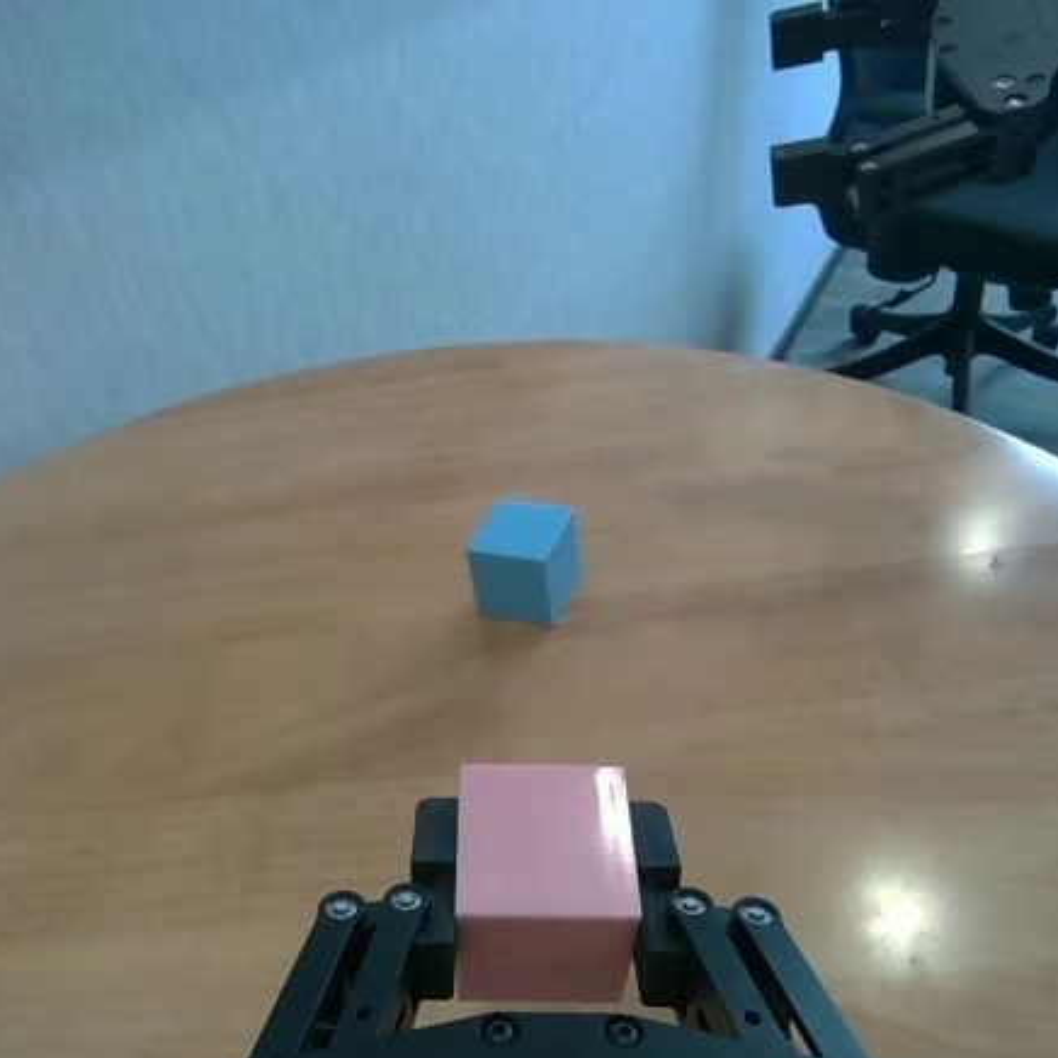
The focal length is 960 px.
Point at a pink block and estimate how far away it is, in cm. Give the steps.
Position in the image: (549, 911)
Edge pixels: (457, 883), (636, 883)
Span in the image = 636 - 457 = 179 px
Physical span ~ 2.8 cm
Depth = focal length * physical span / span in the image = 960 * 2.8 / 179 = 15.0 cm
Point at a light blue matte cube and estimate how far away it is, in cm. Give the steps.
Position in the image: (522, 552)
Edge pixels: (524, 501), (524, 619)
Span in the image = 619 - 501 = 118 px
Physical span ~ 4.2 cm
Depth = focal length * physical span / span in the image = 960 * 4.2 / 118 = 34.2 cm
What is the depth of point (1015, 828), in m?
0.25
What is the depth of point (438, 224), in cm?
82.3
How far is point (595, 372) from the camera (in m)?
0.48
